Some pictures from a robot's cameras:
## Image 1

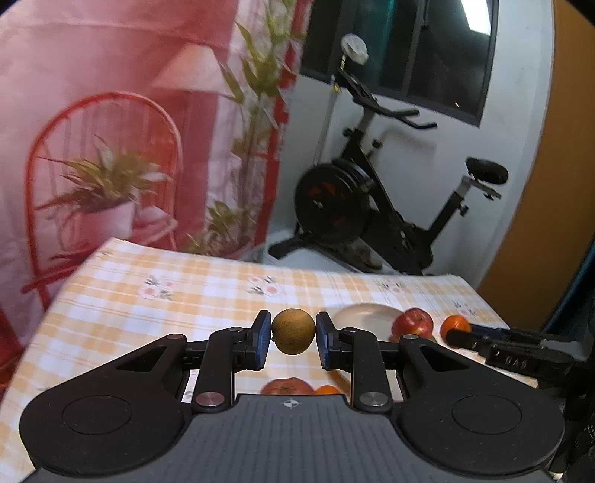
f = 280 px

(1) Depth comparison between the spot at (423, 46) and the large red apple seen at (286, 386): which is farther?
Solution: The spot at (423, 46).
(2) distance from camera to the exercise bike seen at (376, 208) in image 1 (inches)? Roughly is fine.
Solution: 55 inches.
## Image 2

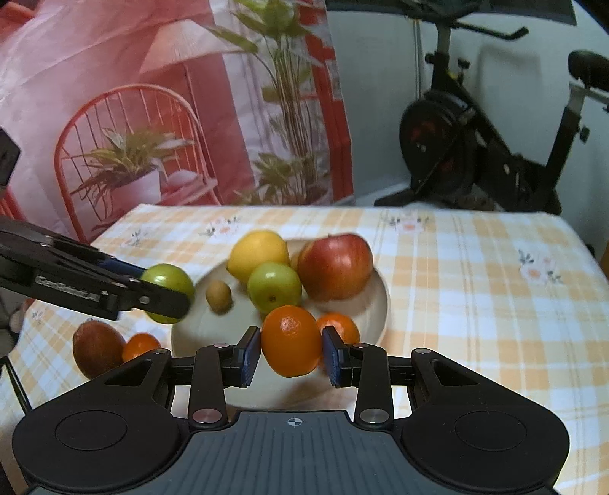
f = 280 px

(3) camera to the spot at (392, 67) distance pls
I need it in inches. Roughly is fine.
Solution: 43 inches.
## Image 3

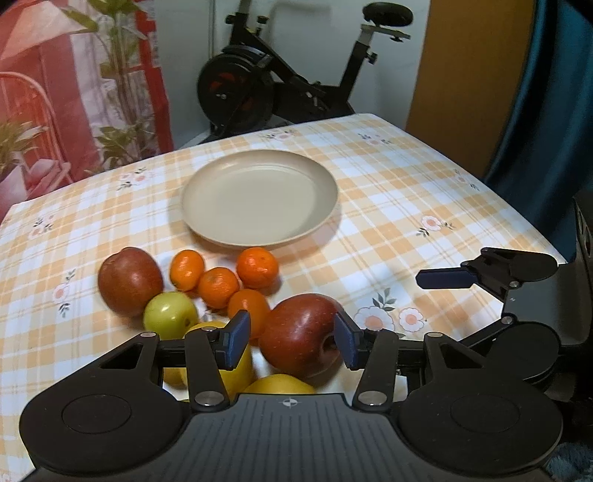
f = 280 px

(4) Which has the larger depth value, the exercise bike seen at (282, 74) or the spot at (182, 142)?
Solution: The spot at (182, 142).
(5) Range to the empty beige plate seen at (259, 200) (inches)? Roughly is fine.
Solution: 14 inches.
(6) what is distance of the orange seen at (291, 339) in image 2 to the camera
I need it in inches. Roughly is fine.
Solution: 5 inches.
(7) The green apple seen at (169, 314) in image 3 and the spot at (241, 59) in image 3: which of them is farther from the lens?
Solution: The spot at (241, 59) in image 3.
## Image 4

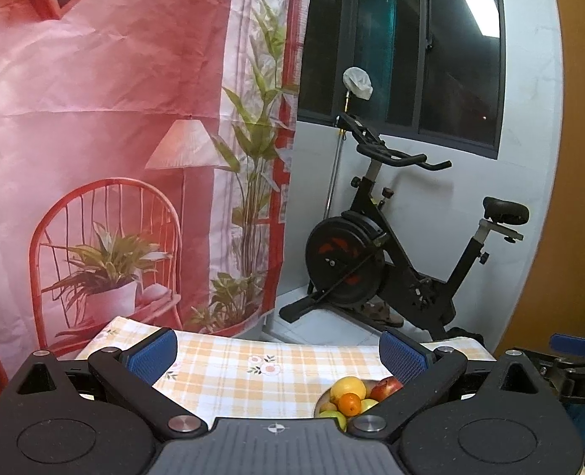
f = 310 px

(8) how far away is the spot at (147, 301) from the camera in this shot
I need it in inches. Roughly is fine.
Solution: 29 inches.
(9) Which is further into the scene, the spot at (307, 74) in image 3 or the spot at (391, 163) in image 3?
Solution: The spot at (307, 74) in image 3.
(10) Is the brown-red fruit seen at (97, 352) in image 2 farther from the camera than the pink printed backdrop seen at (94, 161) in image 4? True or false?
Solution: False.
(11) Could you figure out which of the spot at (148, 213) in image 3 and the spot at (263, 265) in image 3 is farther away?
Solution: The spot at (148, 213) in image 3.
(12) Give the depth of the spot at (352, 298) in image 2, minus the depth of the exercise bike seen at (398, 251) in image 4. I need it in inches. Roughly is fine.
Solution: -44 inches.
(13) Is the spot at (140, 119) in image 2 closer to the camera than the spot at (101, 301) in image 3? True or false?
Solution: False.
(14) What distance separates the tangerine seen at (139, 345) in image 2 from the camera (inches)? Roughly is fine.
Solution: 9 inches.
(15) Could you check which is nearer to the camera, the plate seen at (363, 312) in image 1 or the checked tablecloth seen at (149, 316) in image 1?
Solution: The checked tablecloth.
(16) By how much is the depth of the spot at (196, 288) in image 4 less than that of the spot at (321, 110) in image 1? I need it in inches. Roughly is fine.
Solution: 26 inches.
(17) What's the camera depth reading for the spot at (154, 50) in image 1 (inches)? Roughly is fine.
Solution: 16 inches.
